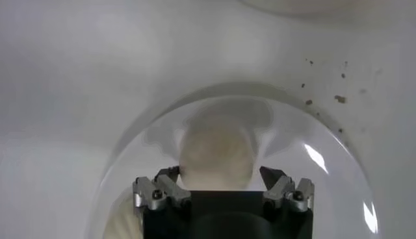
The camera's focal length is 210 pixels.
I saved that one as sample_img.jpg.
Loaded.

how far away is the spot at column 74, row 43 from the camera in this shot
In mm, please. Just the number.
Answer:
245
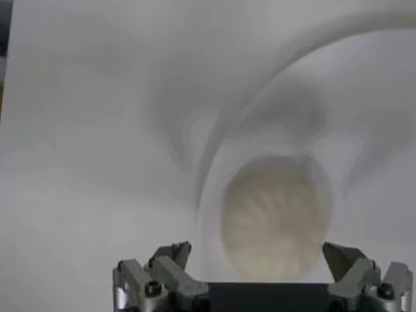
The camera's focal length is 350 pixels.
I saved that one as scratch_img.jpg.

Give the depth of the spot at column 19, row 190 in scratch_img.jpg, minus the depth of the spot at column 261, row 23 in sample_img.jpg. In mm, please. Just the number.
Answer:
48
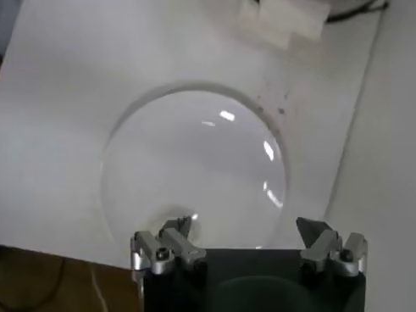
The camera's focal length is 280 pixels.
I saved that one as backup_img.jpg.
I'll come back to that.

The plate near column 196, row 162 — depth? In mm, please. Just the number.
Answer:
494
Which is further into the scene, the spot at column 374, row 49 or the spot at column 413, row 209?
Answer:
spot at column 374, row 49
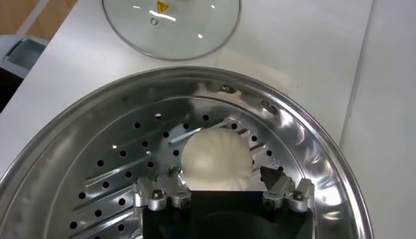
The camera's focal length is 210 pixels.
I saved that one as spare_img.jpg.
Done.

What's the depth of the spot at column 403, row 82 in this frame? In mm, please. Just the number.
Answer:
484
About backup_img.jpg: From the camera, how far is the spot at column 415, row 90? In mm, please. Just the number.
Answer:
408
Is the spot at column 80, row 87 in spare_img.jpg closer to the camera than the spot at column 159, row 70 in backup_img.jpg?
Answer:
yes
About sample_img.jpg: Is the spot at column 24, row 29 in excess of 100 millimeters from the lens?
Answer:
yes
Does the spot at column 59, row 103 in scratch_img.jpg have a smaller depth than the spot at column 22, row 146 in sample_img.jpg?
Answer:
no
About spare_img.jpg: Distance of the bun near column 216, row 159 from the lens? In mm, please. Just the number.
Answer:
237
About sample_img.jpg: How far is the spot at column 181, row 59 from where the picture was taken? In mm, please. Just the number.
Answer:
253
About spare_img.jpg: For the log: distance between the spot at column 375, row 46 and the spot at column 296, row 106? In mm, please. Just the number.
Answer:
468
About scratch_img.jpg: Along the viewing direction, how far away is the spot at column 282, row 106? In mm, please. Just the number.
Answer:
269
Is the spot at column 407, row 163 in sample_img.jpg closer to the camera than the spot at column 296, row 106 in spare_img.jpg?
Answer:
no
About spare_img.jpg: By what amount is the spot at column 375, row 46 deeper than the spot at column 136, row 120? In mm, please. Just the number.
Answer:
258
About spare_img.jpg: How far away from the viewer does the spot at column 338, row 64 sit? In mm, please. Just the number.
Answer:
469
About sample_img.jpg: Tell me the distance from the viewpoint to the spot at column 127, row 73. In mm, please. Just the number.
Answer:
248
